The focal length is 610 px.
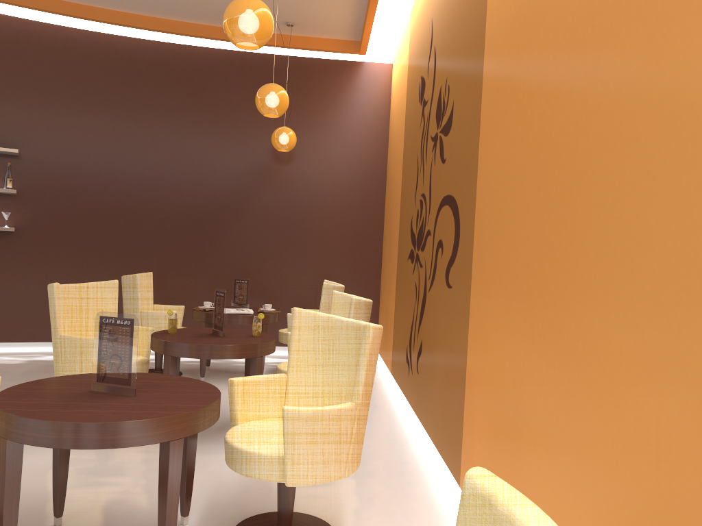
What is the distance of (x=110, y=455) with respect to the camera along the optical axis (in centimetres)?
373

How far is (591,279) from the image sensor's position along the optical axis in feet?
5.95

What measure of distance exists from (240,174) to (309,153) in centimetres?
91

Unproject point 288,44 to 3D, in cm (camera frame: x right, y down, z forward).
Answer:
(-73, -257, 716)

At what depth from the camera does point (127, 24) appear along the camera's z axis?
710 centimetres

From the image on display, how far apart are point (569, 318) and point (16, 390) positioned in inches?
84.7

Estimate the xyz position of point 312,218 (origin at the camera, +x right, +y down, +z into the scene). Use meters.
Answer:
(-0.49, -0.57, 7.77)

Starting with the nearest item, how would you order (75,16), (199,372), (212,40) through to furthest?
(199,372)
(75,16)
(212,40)

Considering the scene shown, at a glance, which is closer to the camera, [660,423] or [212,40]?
[660,423]

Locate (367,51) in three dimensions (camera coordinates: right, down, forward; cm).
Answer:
(21, -265, 763)

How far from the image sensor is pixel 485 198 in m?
3.05

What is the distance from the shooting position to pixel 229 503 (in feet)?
10.2

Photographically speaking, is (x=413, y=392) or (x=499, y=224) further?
(x=413, y=392)

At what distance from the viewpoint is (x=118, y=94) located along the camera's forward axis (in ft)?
24.0

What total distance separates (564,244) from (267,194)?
600cm

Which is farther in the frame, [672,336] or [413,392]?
[413,392]

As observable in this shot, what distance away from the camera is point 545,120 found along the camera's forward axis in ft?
7.43

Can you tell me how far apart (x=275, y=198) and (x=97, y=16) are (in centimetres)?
290

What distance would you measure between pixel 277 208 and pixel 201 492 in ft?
16.0

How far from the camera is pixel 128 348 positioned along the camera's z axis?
249 centimetres

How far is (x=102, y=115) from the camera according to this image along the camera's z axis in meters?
7.26

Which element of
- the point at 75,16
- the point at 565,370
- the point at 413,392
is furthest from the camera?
the point at 75,16

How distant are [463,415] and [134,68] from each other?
6.11 metres
